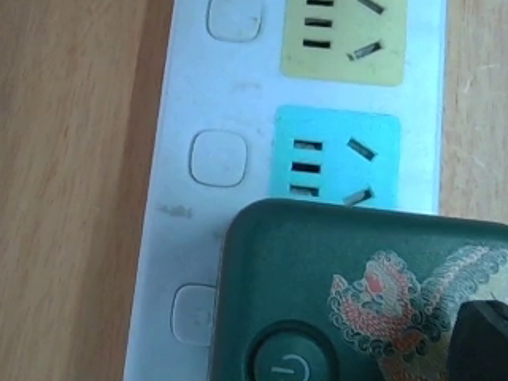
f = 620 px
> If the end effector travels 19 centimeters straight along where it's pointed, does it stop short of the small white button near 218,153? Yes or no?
No.
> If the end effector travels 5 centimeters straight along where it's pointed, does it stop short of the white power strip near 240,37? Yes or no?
Yes.
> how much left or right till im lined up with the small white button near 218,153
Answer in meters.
Right 0.011 meters.
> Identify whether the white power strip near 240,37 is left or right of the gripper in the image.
Right.
